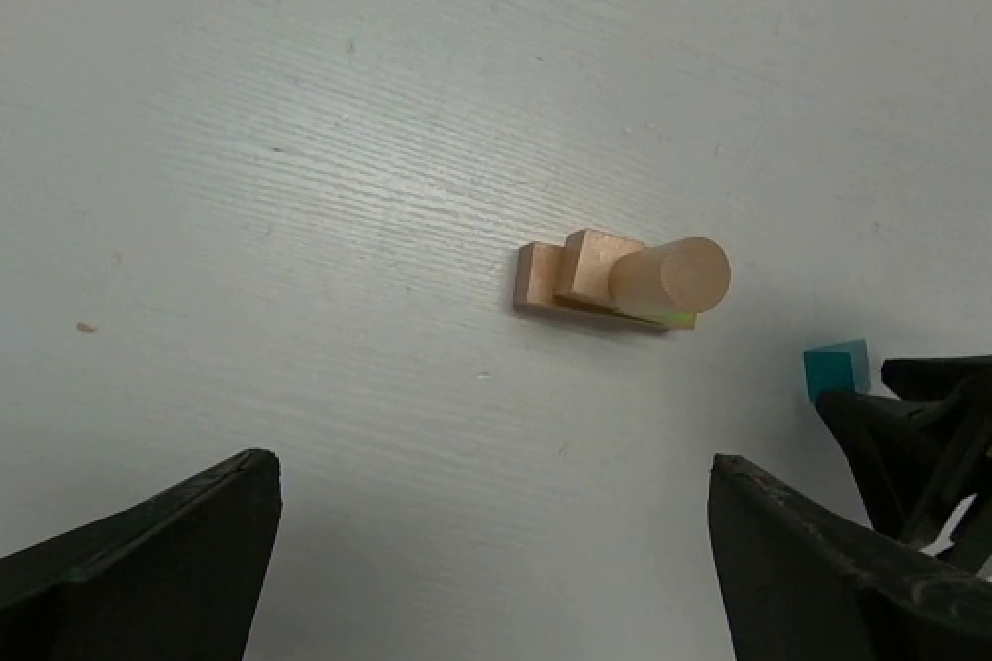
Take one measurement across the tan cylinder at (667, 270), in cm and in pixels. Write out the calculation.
True size ≈ 2.1 cm
Opposite edges: (661, 247), (678, 312)
Size in the image = √((678 - 661)² + (312 - 247)²) = 67 px
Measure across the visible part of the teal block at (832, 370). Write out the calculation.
True size ≈ 2.8 cm
Opposite edges: (807, 375), (867, 365)
Size in the image = √((867 - 807)² + (375 - 365)²) = 61 px
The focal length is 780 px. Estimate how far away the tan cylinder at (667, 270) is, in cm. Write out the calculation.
Depth = focal length × true size / size in the image = 780 × 2.1 / 67 = 24.4 cm
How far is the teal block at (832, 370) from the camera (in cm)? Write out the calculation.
Depth = focal length × true size / size in the image = 780 × 2.8 / 61 = 35.8 cm
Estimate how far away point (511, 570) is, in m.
0.344
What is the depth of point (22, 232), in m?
0.292
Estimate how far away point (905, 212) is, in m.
0.378
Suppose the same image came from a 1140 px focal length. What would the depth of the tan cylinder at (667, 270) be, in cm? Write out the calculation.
Depth = focal length × true size / size in the image = 1140 × 2.1 / 67 = 35.7 cm
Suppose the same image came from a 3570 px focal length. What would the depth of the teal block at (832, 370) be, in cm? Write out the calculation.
Depth = focal length × true size / size in the image = 3570 × 2.8 / 61 = 163.9 cm
